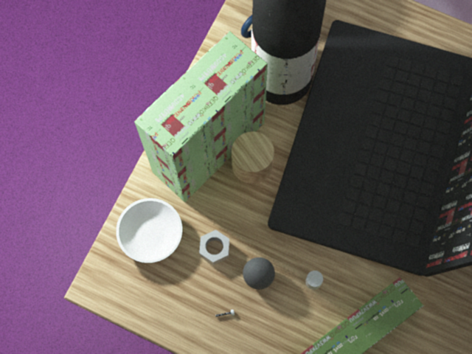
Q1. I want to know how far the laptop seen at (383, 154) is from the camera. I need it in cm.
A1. 118.1

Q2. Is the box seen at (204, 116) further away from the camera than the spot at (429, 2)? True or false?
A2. False

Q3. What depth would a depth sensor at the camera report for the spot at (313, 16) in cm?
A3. 99.3

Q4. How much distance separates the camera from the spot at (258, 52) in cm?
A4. 109.4

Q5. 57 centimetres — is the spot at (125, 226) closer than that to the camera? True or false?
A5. False

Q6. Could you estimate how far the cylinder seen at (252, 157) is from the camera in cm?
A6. 113.8

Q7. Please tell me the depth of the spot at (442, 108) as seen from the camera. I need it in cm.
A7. 120.2

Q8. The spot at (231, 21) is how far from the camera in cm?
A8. 125.9

